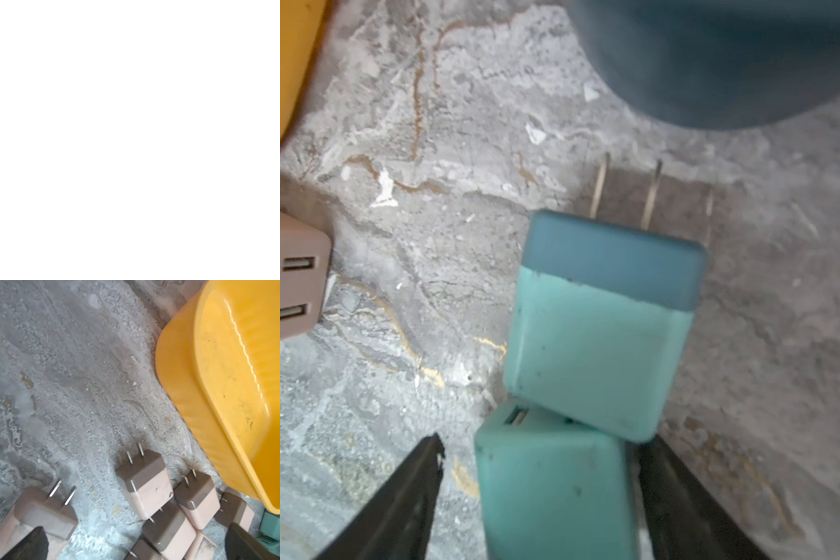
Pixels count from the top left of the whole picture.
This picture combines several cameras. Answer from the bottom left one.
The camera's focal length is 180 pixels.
Nearest to the fingers out of the pink plugs @ (x=148, y=487) and the empty yellow tub @ (x=184, y=402)? Answer: Go with the pink plugs.
